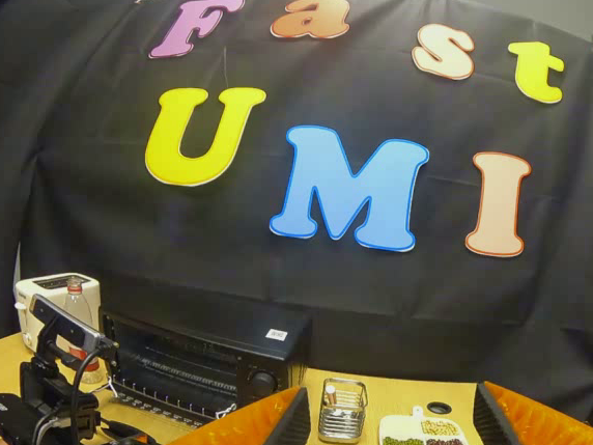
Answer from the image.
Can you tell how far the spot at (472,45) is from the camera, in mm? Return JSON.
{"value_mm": 781}
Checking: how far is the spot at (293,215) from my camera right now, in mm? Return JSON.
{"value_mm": 774}
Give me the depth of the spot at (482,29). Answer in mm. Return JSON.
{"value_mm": 794}
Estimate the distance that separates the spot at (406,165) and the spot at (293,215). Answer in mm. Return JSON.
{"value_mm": 296}
